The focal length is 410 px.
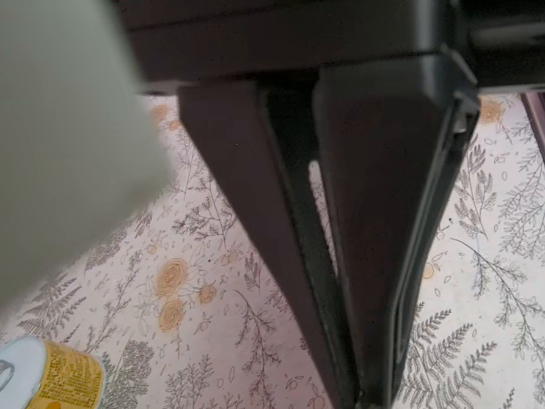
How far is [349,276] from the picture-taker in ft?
0.26

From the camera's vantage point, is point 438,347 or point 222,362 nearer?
point 438,347

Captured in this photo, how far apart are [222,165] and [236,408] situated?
0.971 ft

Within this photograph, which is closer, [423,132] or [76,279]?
[423,132]

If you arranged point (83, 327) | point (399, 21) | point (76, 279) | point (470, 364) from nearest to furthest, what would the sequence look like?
point (399, 21) < point (470, 364) < point (83, 327) < point (76, 279)

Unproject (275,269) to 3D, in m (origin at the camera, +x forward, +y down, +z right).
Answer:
(0.089, 0.013, 0.002)

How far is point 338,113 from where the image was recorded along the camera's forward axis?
64 mm

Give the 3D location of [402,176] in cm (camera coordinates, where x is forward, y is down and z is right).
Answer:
(6.4, -0.4, 2.1)

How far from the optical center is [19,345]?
0.41m

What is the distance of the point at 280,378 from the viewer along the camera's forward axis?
1.075 feet

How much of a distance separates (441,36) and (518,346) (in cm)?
26.1

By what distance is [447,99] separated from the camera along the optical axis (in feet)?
0.18

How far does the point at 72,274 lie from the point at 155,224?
0.11 meters

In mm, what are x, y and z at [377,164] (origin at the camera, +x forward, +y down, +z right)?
(65, -6, 17)

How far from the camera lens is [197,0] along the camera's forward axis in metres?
0.07

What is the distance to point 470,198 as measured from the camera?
0.32 meters

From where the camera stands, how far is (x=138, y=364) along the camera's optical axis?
0.41m

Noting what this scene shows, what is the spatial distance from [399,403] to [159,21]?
0.27 meters

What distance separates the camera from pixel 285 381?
0.33 m

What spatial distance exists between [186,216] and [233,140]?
0.42 m

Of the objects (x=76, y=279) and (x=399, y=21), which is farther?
(x=76, y=279)

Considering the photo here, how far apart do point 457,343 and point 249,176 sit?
0.25 m

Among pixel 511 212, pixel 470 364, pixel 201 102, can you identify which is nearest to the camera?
pixel 201 102
